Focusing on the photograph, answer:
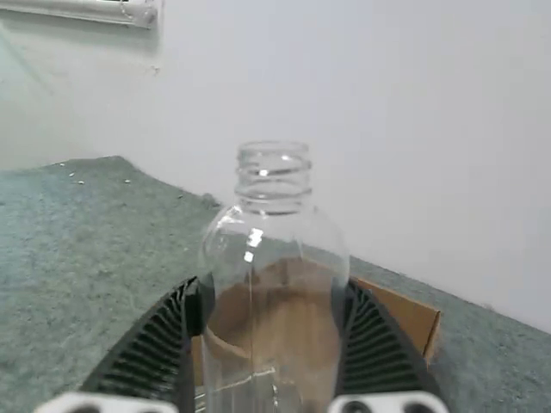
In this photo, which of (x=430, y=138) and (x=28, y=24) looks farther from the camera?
(x=28, y=24)

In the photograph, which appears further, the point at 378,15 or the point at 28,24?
the point at 28,24

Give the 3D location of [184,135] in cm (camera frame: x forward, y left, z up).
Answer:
(71.9, 18.3, 13.3)

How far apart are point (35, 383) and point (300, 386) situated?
28.8cm

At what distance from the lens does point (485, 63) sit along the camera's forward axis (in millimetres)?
444

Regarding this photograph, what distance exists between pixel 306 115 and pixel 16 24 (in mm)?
798

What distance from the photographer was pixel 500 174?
461 millimetres

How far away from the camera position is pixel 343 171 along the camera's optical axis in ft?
1.86

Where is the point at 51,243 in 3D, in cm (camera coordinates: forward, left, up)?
(51.6, 30.7, -4.8)

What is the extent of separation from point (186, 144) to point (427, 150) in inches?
17.00

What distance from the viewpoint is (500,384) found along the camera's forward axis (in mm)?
351

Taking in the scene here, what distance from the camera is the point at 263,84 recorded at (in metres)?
0.60

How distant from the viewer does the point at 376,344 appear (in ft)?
0.31

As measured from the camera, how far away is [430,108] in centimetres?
48.3

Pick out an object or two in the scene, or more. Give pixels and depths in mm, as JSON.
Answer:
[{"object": "bottle", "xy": [274, 249], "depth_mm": 112}]

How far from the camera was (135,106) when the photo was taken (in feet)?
2.51

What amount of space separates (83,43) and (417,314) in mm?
818

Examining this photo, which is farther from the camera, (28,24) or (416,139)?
(28,24)
